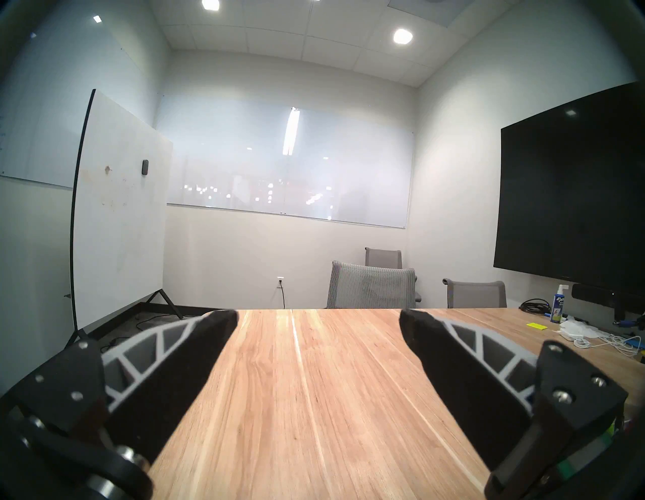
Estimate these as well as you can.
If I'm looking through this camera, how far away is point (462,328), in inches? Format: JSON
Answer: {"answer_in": 3.2}
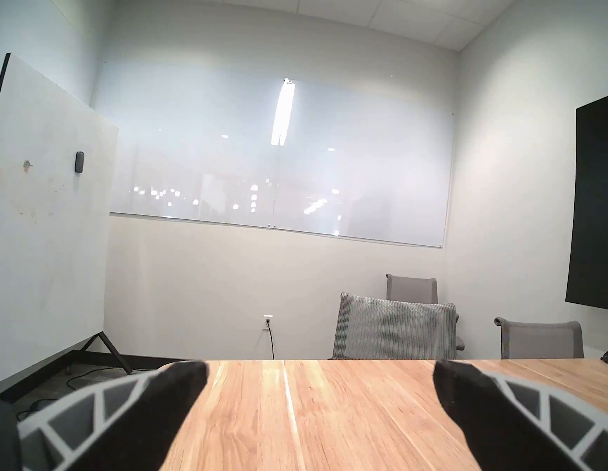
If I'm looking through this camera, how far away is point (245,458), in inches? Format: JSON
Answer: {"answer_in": 18.0}
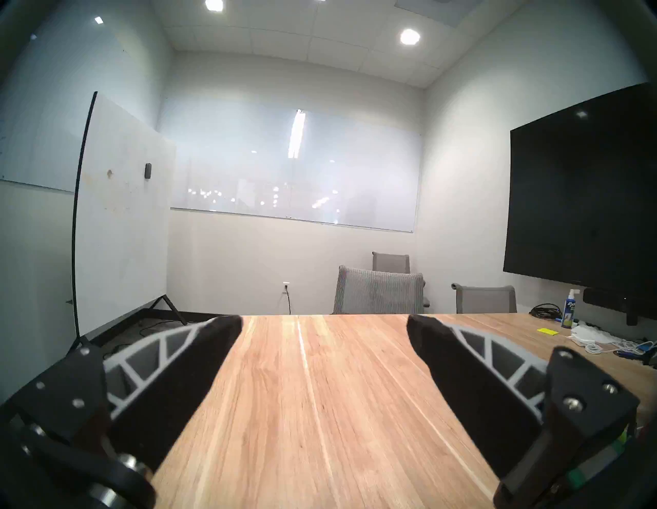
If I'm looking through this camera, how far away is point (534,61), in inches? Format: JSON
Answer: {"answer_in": 52.5}
